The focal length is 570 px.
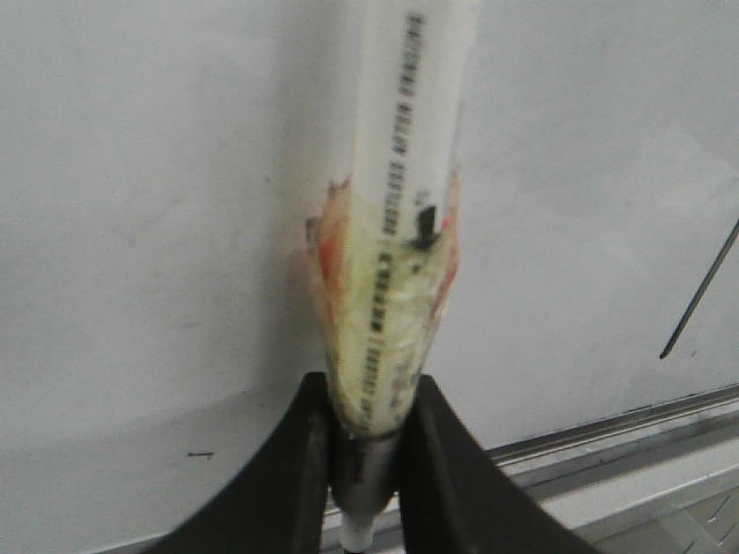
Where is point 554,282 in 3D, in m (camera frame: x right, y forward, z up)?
(0.046, 0.141, -0.007)

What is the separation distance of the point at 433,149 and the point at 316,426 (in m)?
0.05

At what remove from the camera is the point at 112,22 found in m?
0.08

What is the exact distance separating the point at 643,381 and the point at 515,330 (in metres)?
0.07

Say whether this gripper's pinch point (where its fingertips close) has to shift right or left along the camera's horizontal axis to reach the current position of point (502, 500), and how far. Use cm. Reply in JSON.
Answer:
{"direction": "right", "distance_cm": 1.7}

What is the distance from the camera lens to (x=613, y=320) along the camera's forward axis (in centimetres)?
16.1

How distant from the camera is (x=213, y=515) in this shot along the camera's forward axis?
0.07 meters

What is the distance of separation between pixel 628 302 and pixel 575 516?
0.351 ft

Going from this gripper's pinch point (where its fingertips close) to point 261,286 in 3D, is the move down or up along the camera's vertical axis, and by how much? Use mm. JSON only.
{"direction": "up", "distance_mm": 27}

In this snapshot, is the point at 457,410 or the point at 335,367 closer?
the point at 335,367

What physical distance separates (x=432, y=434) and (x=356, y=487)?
2.3 cm

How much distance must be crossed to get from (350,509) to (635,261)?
0.10 m

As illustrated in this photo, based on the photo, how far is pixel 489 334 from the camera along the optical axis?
14.3 centimetres

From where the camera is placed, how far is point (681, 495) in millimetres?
249

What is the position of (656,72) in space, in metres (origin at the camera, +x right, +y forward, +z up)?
(0.059, 0.118, 0.037)

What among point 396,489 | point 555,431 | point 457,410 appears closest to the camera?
point 396,489

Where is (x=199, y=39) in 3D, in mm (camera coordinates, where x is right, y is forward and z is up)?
(-24, 81, 30)

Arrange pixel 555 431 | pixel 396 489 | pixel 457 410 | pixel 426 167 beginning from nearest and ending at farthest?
pixel 426 167
pixel 396 489
pixel 457 410
pixel 555 431

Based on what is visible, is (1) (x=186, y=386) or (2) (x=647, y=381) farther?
(2) (x=647, y=381)

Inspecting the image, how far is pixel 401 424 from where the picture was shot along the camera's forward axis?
99 mm

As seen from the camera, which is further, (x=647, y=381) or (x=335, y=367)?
(x=647, y=381)

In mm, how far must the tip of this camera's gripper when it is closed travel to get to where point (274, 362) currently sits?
22

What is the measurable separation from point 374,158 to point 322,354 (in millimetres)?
59

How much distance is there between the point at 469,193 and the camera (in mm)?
115

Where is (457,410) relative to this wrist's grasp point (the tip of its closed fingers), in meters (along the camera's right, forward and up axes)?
(0.024, 0.039, -0.010)

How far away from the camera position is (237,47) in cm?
8.3

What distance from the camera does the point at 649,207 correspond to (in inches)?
5.52
